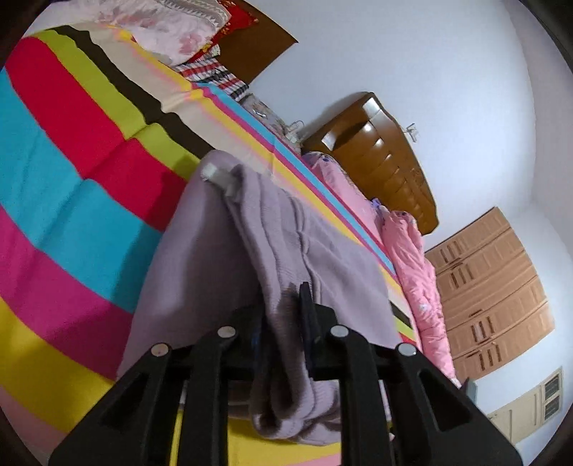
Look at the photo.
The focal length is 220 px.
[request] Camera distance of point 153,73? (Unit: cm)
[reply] 21.7
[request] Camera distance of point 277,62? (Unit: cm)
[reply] 114.7
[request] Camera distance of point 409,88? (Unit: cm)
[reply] 121.5
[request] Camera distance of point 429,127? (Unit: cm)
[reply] 144.1
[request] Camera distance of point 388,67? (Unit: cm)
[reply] 112.4
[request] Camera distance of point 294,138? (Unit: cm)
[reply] 131.9
